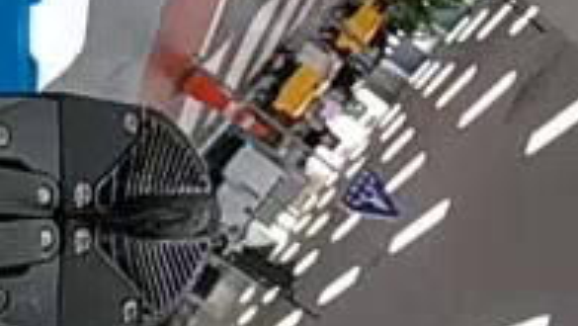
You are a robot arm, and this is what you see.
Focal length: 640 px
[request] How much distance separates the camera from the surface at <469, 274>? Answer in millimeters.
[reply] 4549 mm.
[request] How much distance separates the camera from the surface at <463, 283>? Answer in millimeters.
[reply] 4544 mm.
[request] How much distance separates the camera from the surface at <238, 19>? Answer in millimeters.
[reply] 5636 mm.
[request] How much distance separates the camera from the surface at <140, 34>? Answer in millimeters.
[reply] 3871 mm.
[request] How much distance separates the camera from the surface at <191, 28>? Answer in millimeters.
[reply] 4573 mm.
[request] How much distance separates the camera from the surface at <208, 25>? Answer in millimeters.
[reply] 4906 mm.
